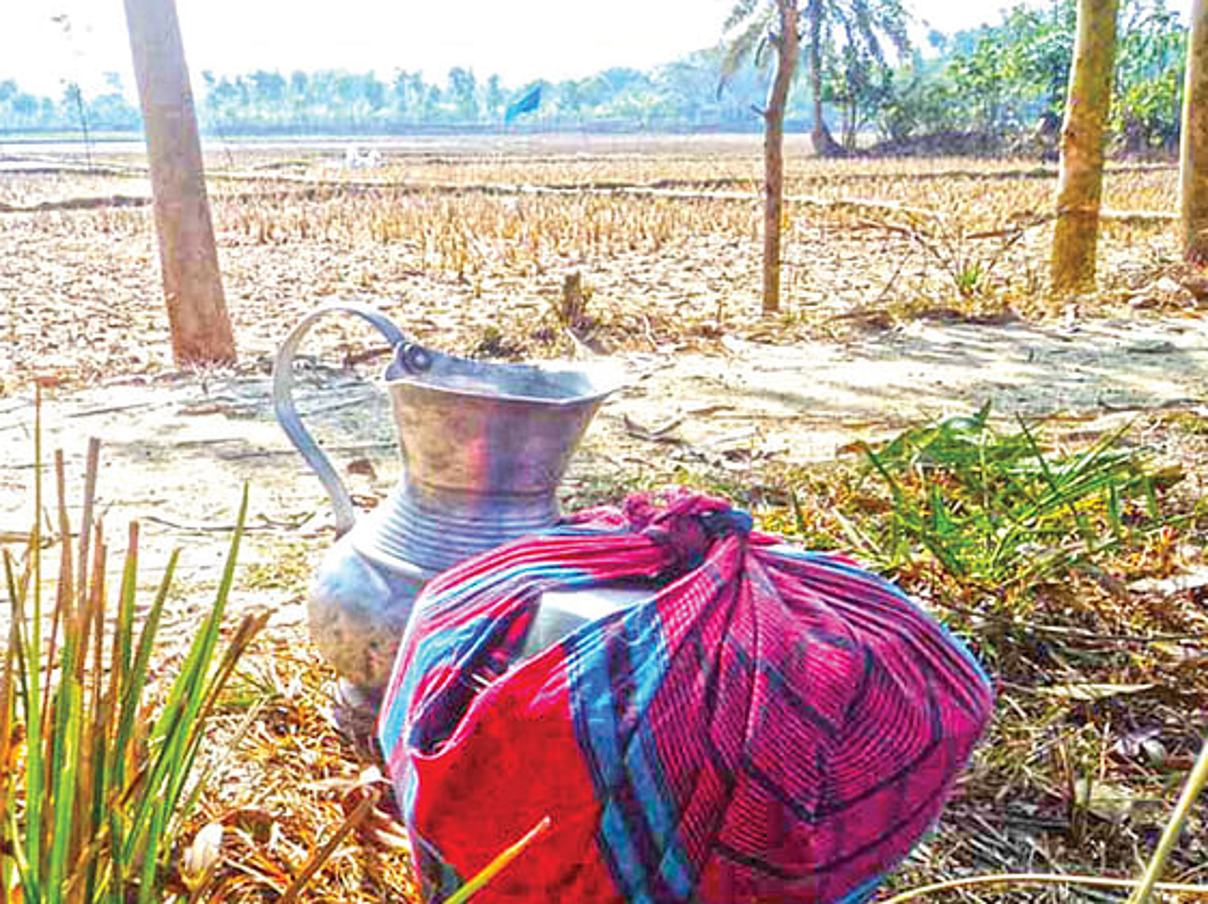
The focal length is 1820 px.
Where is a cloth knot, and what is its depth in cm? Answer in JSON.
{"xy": [685, 524], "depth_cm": 85.2}
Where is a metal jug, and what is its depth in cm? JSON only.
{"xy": [438, 496], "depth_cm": 101.6}
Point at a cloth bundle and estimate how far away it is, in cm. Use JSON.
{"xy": [672, 739], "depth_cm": 77.7}
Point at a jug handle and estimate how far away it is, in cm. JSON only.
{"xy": [291, 407], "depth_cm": 109.7}
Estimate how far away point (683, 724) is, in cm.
77.8
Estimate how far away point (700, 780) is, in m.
0.777
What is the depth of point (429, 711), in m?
0.830
